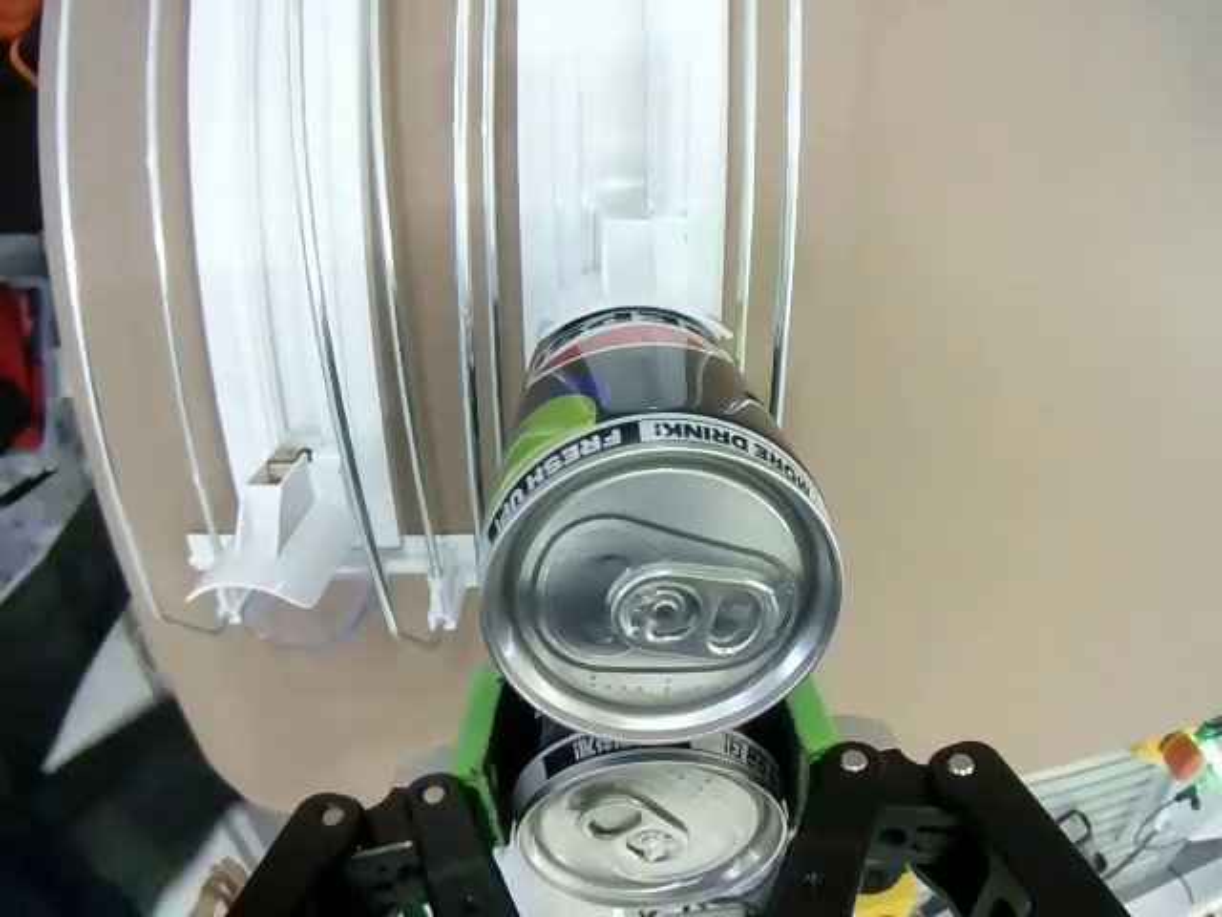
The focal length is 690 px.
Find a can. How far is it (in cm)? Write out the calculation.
Pixel: (659, 593)
Opposite edges: (485, 525), (829, 525)
Span in pixels = 829 − 485 = 344 px
True span ≈ 5.0 cm
Depth = focal length × true span / span in pixels = 690 × 5.0 / 344 = 10.0 cm
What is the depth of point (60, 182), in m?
0.194
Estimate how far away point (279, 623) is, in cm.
27.8
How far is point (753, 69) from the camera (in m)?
0.194
